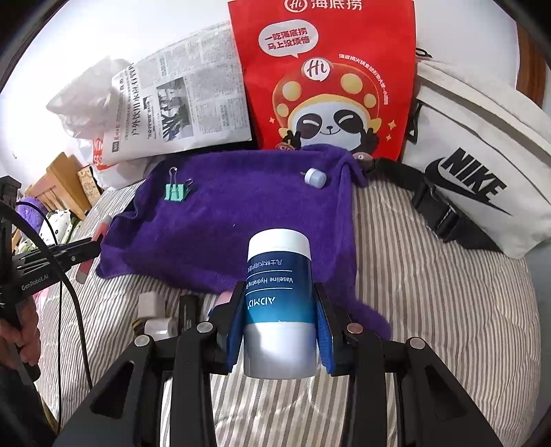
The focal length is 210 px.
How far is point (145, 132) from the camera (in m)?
0.279
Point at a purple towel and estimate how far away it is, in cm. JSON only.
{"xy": [192, 244], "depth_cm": 25.2}
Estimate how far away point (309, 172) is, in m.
0.273
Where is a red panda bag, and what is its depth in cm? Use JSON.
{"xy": [330, 68], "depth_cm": 19.9}
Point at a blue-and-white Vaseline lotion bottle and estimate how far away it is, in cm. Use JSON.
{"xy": [280, 306], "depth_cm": 9.1}
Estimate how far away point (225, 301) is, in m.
0.184
